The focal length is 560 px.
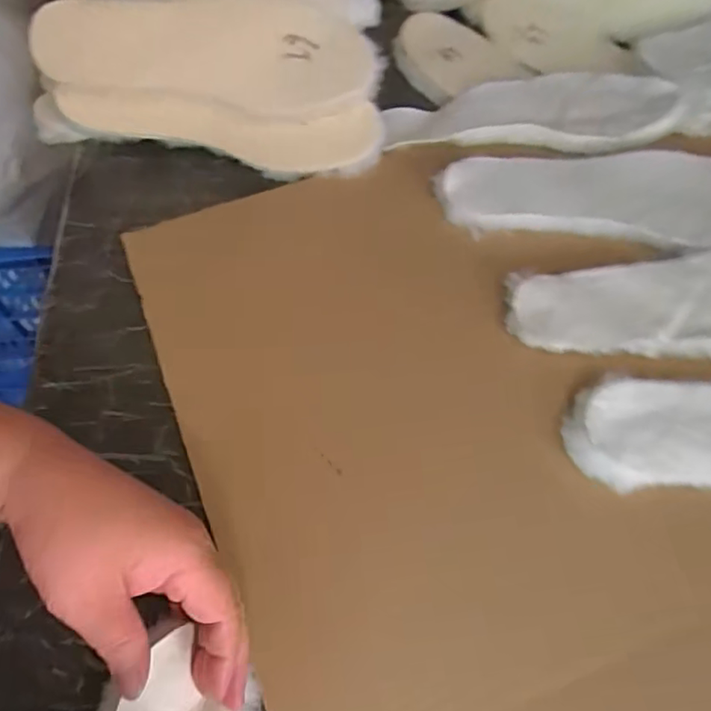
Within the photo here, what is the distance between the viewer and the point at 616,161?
1.532 ft

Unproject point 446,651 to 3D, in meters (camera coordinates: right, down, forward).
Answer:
(0.052, 0.171, 0.325)

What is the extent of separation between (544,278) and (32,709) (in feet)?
1.347

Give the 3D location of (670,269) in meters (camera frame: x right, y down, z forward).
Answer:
(0.232, -0.063, 0.416)

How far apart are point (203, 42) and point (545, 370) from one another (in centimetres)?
39.3

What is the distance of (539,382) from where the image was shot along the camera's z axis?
15.53 inches

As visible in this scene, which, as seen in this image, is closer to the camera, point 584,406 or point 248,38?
point 584,406

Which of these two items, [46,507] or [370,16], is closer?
[46,507]

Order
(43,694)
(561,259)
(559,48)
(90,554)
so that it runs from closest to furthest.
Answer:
1. (90,554)
2. (43,694)
3. (561,259)
4. (559,48)

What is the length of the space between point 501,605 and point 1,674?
0.921 ft

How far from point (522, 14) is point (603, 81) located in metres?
0.181

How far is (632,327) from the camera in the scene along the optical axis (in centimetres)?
39.1

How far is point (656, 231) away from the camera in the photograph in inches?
17.19

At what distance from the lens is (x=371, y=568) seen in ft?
1.165

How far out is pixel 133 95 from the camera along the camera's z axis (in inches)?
19.12

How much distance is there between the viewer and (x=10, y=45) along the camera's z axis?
1.992 ft

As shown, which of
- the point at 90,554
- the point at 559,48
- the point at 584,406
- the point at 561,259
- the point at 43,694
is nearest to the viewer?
the point at 90,554

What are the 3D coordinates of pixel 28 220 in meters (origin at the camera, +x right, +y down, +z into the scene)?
(-0.386, -0.159, 0.666)

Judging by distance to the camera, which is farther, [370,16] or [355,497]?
[370,16]

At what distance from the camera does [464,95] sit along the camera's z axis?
0.535 meters

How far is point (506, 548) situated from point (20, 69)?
26.62 inches

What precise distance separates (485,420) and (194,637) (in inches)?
8.70

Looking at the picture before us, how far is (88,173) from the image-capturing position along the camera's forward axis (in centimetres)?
51.4
